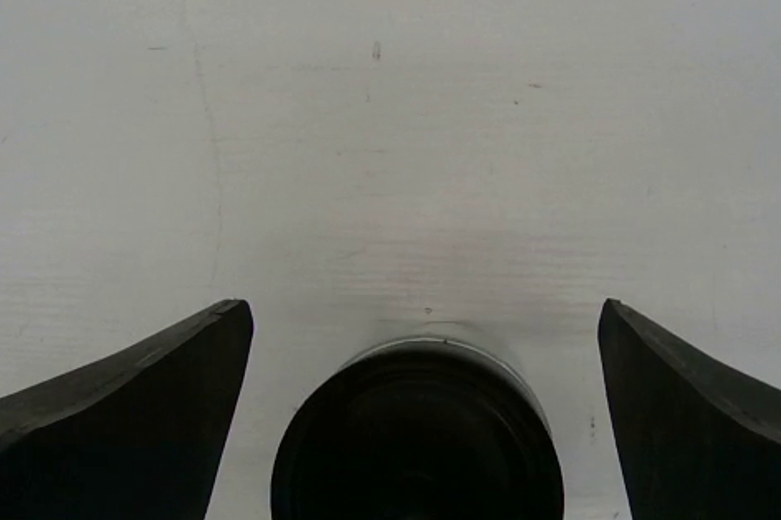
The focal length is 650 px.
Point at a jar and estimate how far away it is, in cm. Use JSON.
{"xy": [417, 492], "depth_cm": 12.7}
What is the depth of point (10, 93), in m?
0.26
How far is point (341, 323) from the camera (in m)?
0.24
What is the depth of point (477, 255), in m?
0.25
